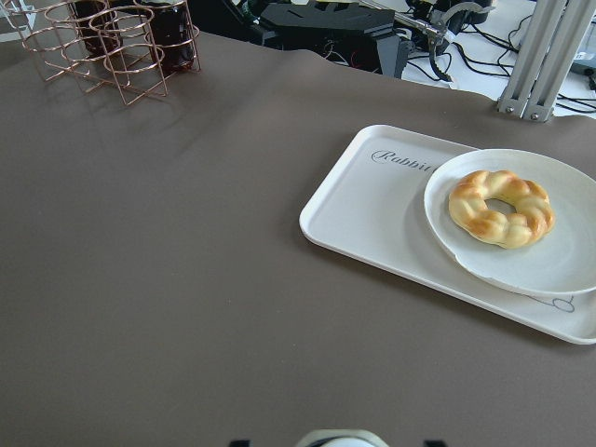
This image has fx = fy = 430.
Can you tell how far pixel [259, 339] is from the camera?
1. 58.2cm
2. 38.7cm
2.
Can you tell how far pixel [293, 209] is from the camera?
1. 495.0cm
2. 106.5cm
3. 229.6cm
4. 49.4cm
4.
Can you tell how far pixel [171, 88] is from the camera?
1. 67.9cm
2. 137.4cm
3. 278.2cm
1.
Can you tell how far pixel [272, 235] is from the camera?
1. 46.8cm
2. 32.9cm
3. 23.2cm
1.
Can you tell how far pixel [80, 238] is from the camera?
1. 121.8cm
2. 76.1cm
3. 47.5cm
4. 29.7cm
3.
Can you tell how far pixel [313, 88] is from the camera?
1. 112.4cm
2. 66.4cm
2.
